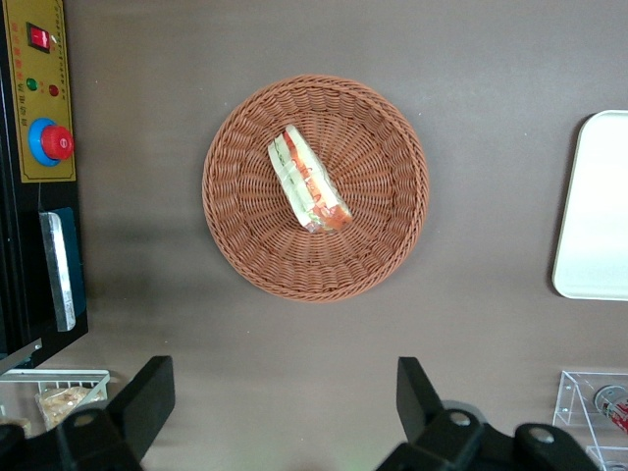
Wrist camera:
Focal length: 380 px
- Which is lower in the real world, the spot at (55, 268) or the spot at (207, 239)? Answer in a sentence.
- It's the spot at (207, 239).
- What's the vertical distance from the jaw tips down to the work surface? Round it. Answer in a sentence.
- The drop is 40 centimeters.
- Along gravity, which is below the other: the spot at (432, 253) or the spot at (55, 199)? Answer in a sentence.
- It's the spot at (432, 253).
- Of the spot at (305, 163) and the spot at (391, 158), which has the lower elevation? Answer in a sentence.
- It's the spot at (391, 158).
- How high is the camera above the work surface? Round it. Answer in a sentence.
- It's 54 centimeters up.
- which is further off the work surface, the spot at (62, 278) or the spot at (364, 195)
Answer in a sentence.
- It's the spot at (62, 278).
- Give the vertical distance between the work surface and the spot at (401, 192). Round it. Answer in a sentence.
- It's 3 centimeters up.
